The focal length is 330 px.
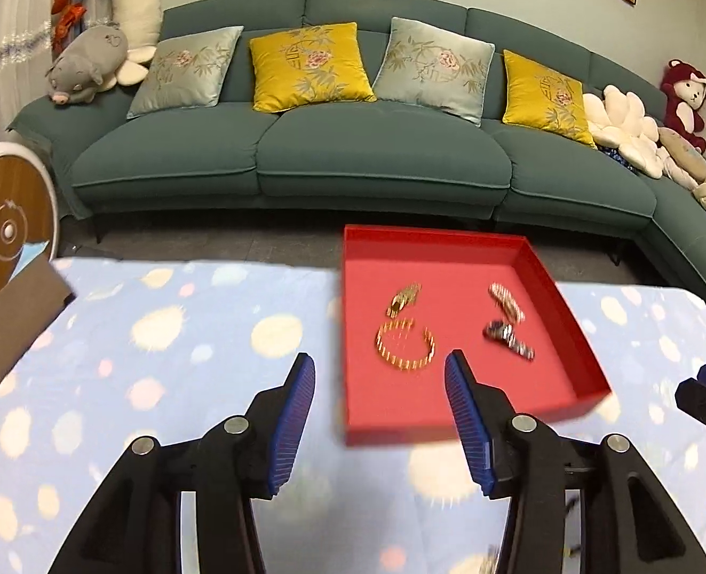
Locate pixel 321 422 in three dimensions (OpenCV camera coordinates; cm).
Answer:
(-2.7, 11.2, 25.8)

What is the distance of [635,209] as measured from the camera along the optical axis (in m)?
0.82

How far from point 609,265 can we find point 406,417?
132.7cm

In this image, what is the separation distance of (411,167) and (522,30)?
1062 mm

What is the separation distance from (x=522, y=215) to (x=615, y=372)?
28.62 inches

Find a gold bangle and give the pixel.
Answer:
[405, 346]

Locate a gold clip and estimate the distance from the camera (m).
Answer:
(404, 297), 0.357 m

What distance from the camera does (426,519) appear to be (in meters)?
0.20

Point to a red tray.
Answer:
(566, 316)

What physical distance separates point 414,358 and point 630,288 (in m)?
0.41

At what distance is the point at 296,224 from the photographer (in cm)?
114.3

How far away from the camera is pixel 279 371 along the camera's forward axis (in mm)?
291

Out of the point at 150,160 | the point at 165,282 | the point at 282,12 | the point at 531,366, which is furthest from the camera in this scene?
the point at 282,12

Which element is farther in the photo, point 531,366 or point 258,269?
point 258,269

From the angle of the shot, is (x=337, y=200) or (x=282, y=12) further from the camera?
(x=282, y=12)

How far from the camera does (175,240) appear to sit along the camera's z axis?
3.438 feet

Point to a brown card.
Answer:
(12, 327)

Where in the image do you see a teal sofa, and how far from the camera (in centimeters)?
[380, 156], 79.0 centimeters

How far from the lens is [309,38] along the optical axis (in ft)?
3.11

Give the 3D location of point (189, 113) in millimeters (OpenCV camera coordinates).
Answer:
(-567, -575, 907)

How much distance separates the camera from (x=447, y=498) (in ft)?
0.69

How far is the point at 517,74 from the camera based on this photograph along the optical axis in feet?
3.28
